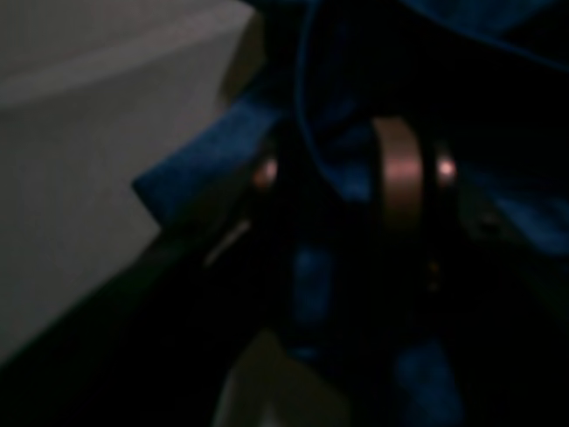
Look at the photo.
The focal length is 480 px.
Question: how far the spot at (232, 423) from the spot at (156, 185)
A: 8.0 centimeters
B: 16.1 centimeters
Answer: A: 8.0 centimeters

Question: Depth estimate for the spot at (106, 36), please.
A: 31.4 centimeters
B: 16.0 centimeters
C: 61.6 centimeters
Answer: B: 16.0 centimeters

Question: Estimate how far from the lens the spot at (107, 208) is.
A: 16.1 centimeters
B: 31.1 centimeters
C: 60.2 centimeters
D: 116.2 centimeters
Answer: A: 16.1 centimeters

